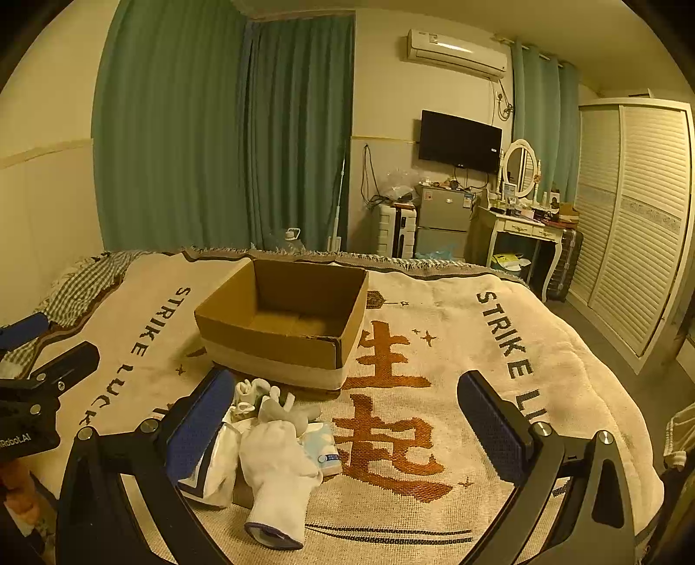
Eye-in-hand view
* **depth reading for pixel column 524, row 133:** 163.7 centimetres
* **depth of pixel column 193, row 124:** 118.9 centimetres
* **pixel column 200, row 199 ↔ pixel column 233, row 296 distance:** 140.7 centimetres
